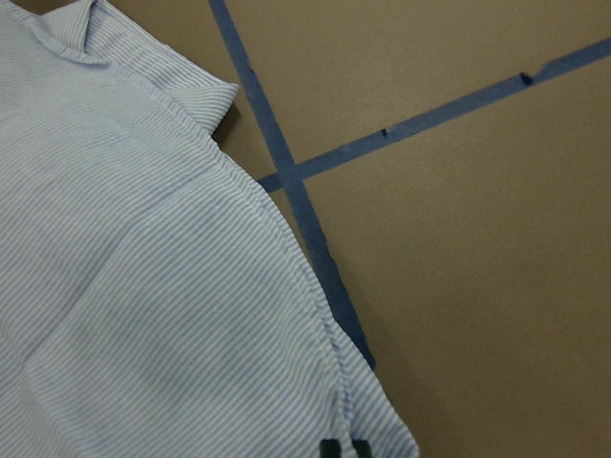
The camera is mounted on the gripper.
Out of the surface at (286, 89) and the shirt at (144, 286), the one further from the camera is the surface at (286, 89).
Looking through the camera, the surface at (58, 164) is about 20.7 cm away.
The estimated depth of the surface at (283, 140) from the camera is 22.8 cm.
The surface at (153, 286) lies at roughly 18.1 cm from the camera.
